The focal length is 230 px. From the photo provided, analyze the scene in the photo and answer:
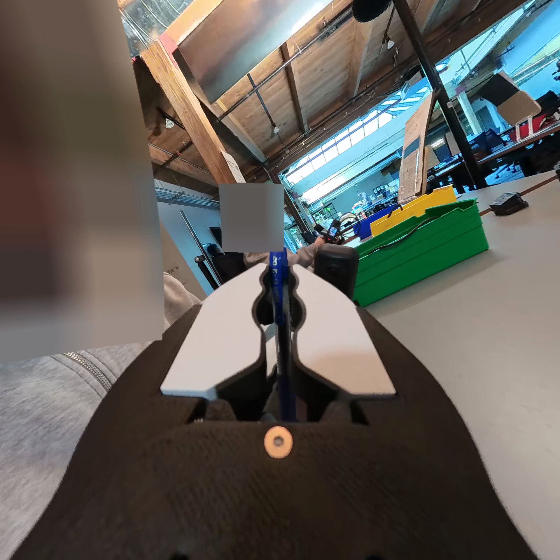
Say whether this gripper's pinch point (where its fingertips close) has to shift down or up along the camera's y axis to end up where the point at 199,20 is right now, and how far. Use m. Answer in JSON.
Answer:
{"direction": "up", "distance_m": 2.080}

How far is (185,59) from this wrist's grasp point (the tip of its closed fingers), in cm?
277.1

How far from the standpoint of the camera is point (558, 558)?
113 millimetres

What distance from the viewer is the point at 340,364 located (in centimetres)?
7.2

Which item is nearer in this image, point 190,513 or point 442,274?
point 190,513

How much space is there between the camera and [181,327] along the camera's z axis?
84 millimetres

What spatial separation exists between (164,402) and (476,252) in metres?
0.58

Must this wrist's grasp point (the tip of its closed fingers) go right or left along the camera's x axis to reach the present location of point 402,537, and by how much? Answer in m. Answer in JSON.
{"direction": "right", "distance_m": 0.021}

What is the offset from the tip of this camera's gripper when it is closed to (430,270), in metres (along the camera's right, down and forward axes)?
(0.305, -0.012, 0.332)

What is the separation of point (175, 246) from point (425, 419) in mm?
4586

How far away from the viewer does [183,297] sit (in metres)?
0.40

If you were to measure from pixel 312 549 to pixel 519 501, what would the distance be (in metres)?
0.19

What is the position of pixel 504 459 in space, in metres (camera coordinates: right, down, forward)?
(0.150, 0.121, 0.157)

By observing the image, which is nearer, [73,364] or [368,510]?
[368,510]

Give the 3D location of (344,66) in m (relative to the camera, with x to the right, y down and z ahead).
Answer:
(1.208, -3.988, 4.391)

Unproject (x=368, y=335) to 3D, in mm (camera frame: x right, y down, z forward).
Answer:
(31, 20, 83)

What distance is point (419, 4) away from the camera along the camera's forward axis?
3.91 metres

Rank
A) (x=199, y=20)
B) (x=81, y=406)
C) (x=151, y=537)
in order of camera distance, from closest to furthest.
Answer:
1. (x=151, y=537)
2. (x=81, y=406)
3. (x=199, y=20)

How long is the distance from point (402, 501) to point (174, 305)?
15.11 inches

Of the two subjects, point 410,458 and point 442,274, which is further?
point 442,274

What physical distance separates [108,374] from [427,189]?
454.0cm

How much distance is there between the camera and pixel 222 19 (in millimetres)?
1904

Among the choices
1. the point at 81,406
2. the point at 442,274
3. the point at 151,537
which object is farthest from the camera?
the point at 442,274

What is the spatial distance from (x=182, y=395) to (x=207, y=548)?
3.2 cm

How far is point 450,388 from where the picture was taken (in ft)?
0.74

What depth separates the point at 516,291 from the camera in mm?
303

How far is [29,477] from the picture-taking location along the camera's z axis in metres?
0.15
